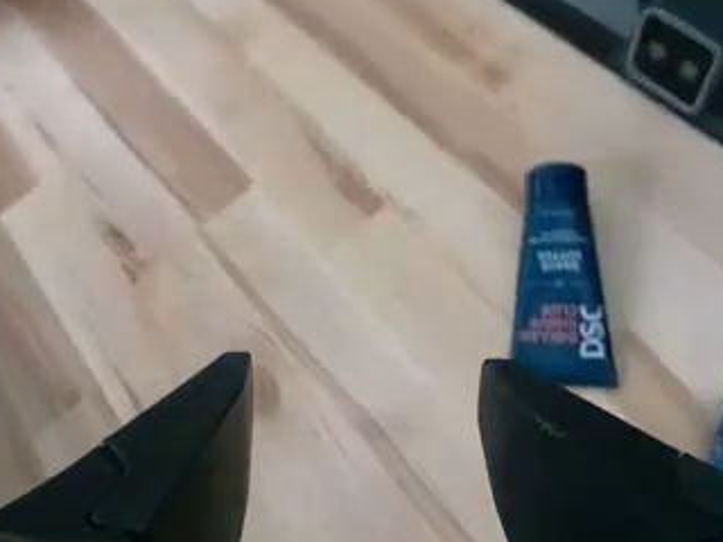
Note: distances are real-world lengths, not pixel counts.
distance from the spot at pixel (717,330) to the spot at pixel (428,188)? 15.1 cm
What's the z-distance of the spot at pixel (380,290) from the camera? 36.9 cm
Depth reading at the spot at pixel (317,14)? 46.6 cm
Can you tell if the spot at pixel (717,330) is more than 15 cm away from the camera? yep
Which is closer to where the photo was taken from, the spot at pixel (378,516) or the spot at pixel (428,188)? the spot at pixel (378,516)
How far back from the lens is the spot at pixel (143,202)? 42.1 cm
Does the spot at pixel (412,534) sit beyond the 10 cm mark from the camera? yep
